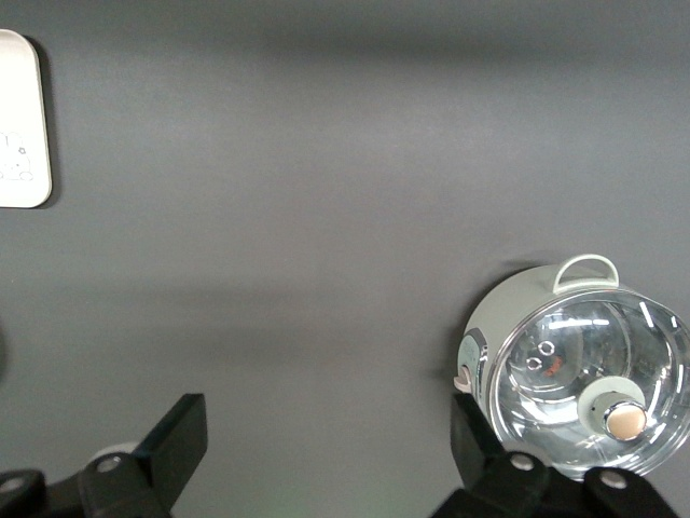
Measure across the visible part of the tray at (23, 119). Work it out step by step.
Actual size ≈ 21.4 cm
Opposite edges: (26, 38), (26, 207)
Apparent size = 207 − 38 = 169 px
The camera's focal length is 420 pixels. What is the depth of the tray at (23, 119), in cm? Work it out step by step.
Distance = focal length × actual size / apparent size = 420 × 21.4 / 169 = 53.2 cm
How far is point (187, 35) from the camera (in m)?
0.519
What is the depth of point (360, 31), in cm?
51.4
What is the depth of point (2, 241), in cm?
57.6
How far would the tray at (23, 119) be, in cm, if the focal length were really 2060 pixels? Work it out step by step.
Distance = focal length × actual size / apparent size = 2060 × 21.4 / 169 = 260.9 cm
